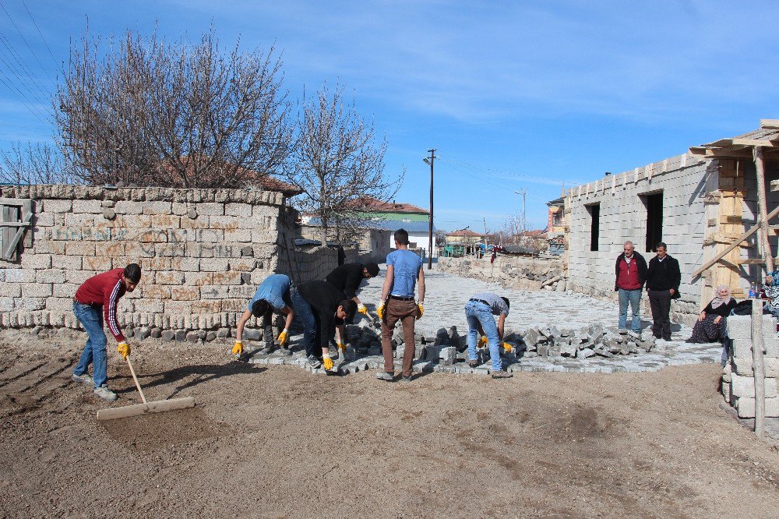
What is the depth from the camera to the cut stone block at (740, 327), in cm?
516.0
